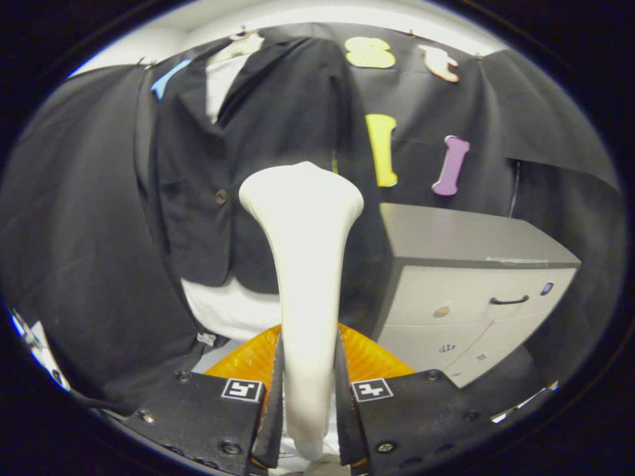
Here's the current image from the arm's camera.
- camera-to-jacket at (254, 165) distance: 30 centimetres
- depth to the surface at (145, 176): 69 centimetres
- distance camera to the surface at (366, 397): 5 centimetres
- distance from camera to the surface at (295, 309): 12 centimetres
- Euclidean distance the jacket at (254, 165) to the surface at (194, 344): 149 centimetres
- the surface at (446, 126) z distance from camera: 62 centimetres
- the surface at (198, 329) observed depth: 116 centimetres
